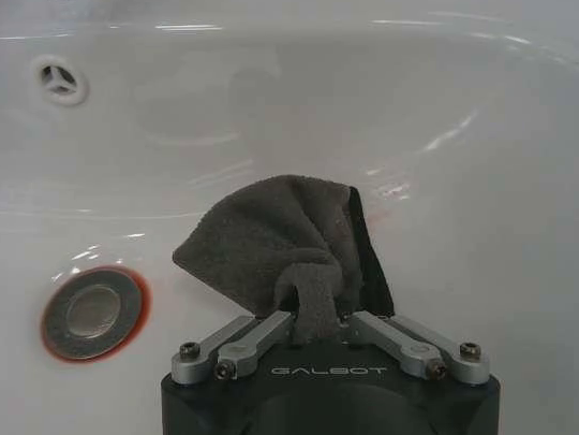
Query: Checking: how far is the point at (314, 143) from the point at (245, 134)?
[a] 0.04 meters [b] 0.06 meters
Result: [a]
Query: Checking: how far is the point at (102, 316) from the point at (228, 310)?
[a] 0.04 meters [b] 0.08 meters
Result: [b]
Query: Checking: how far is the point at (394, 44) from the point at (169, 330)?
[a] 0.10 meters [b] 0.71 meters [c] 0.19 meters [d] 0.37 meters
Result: [c]
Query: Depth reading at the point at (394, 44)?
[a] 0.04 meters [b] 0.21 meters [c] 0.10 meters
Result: [b]
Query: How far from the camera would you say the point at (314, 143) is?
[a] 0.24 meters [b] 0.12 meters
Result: [a]
